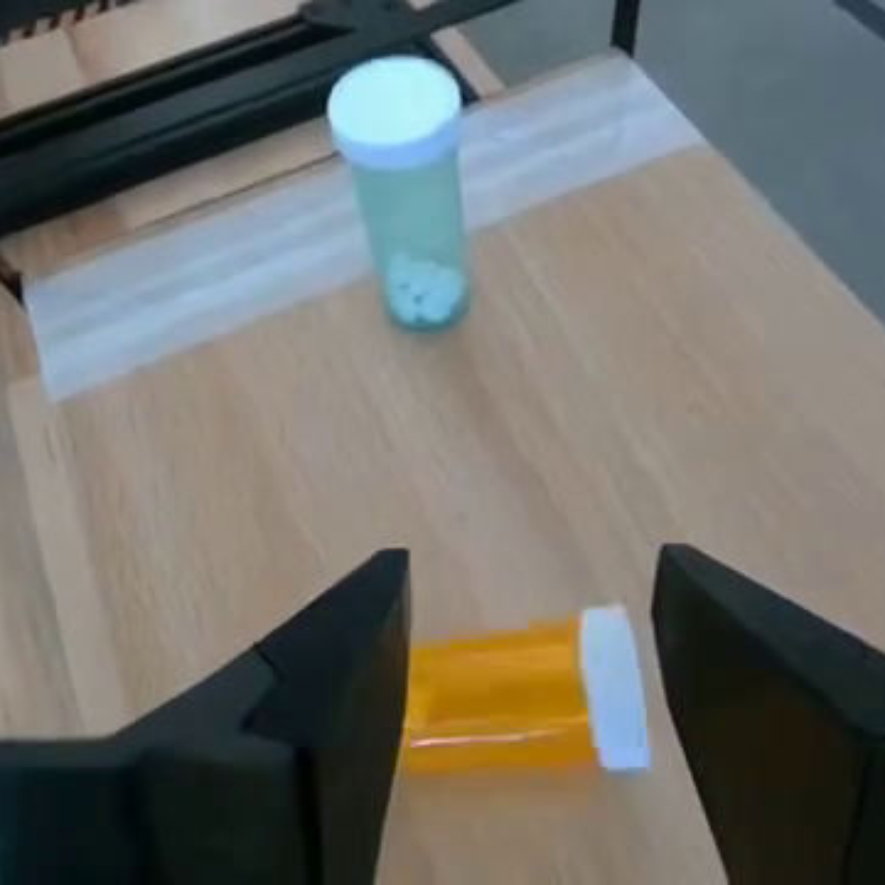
In the photo, the teal bottle at <399, 183> is found to the left of the gripper.
Along the camera's viewing axis, the teal bottle at <399, 183> is 0.164m out.
Going by the hand-eye camera, the hand must shift toward the teal bottle at <399, 183> up.
From the fingertips, the distance to the orange bottle at <510, 689> comes to 0.045m.
